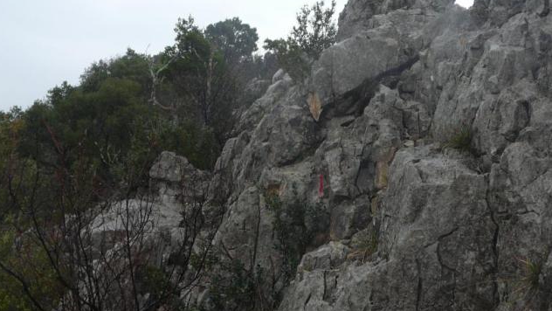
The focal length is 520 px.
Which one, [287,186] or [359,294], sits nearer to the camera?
[359,294]

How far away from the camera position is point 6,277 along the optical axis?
595 inches

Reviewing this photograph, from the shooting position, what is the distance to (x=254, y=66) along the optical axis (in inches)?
1882

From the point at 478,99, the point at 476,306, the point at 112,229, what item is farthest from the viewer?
the point at 112,229

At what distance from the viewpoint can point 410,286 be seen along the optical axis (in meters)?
9.09

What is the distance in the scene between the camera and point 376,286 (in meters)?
9.35

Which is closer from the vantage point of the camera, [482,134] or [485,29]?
[482,134]

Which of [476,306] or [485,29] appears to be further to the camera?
[485,29]

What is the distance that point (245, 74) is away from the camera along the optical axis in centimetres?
4191

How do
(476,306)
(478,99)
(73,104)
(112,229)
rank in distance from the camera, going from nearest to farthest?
1. (476,306)
2. (478,99)
3. (112,229)
4. (73,104)

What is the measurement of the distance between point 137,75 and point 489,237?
96.9 ft

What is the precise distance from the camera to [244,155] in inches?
702

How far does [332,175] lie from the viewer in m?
14.0

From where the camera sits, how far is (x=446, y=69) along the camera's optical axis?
13.6m

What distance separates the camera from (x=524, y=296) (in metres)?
7.91

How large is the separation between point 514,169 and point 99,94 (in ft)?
77.4

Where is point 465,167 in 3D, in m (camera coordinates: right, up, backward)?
(3.45, -0.20, -9.76)

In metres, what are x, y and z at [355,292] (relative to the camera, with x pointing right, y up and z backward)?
(1.43, -2.45, -9.63)

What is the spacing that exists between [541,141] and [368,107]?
654 centimetres

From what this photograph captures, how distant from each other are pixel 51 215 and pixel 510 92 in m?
8.66

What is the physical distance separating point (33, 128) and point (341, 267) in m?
23.6

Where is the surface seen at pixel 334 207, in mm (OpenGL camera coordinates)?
(1495, -1334, -13705)

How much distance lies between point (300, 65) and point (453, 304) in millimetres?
12392
